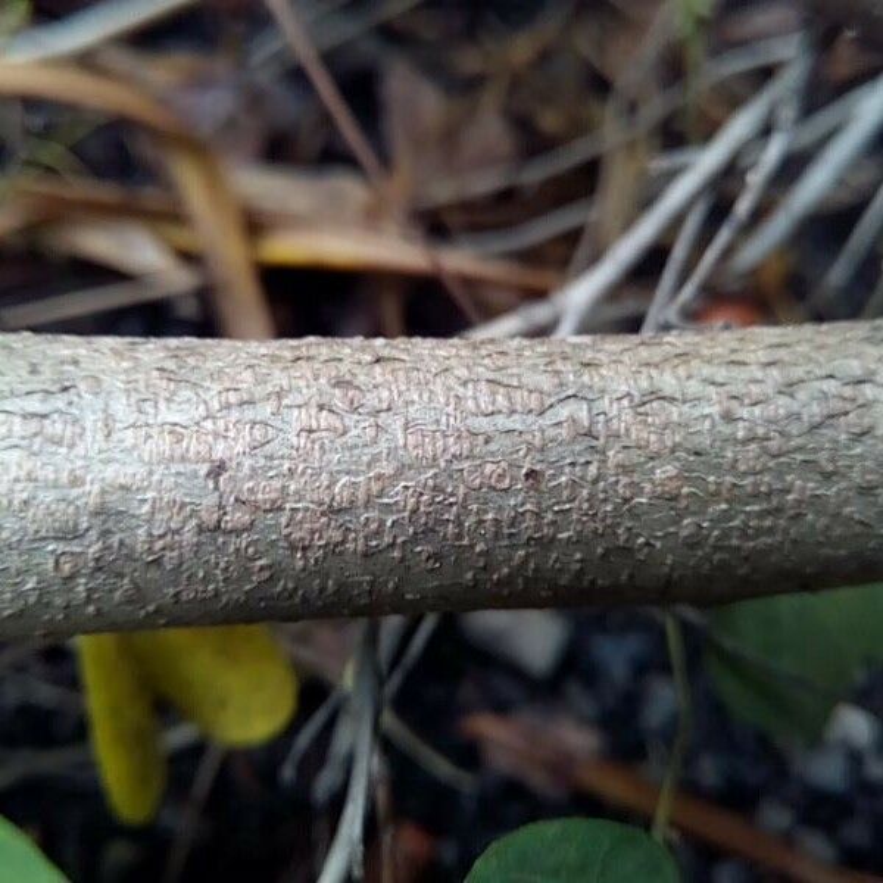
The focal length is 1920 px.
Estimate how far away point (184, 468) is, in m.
0.200
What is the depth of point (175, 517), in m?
0.199
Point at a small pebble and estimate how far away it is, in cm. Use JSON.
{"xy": [520, 637], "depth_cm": 30.5}
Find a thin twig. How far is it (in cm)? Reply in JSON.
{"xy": [608, 140], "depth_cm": 34.0}
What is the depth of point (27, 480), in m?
0.198
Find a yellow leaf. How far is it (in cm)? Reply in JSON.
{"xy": [122, 727], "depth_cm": 23.8}
